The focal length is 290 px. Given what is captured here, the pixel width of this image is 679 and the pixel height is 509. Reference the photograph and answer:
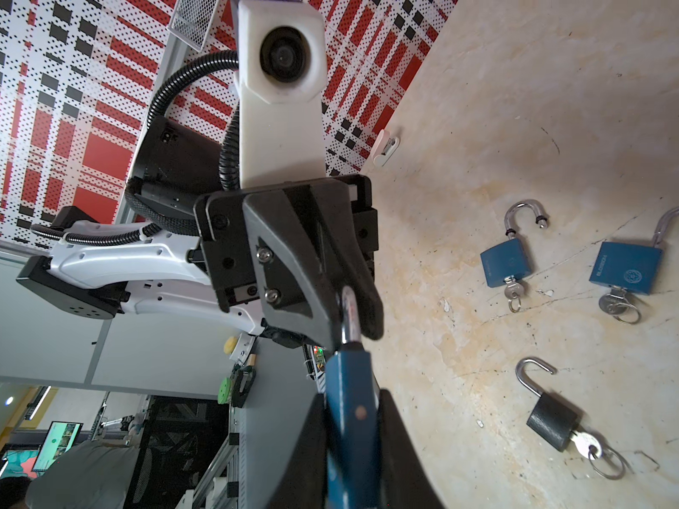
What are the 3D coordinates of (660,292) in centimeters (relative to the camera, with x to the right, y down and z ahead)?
(24.6, 2.7, 21.1)

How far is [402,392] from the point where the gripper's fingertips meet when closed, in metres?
0.329

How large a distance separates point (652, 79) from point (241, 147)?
371 mm

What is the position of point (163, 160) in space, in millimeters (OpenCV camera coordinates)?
(-115, -58, 190)

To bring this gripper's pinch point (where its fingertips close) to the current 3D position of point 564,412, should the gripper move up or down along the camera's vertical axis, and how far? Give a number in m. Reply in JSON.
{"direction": "down", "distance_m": 0.073}

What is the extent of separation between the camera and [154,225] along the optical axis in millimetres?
316

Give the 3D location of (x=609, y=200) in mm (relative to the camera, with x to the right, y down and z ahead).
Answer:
(249, -47, 255)

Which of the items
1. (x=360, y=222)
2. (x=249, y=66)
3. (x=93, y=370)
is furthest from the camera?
(x=93, y=370)

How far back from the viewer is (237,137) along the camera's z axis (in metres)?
0.158

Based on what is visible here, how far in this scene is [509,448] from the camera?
0.872ft

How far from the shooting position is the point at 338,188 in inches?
5.88

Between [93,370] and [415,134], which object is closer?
[415,134]

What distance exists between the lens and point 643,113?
252mm

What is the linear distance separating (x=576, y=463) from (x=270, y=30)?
340 millimetres

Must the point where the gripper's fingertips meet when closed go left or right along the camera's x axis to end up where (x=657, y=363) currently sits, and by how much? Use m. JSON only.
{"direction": "right", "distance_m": 0.231}

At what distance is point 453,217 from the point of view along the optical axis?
40.3cm

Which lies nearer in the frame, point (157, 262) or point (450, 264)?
point (157, 262)

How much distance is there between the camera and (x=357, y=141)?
0.715 m

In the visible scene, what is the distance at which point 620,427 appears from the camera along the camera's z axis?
0.688ft

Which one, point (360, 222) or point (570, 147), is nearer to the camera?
point (360, 222)

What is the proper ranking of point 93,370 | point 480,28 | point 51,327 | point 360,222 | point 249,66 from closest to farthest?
1. point 249,66
2. point 360,222
3. point 480,28
4. point 51,327
5. point 93,370

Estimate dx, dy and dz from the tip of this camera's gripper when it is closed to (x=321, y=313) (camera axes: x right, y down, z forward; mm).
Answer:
(-8, -30, 5)

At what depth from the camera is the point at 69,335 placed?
2.560 ft

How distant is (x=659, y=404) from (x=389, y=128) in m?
0.577

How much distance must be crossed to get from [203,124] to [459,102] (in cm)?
51.0

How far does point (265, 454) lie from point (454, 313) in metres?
0.541

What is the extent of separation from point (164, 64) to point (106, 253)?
0.389m
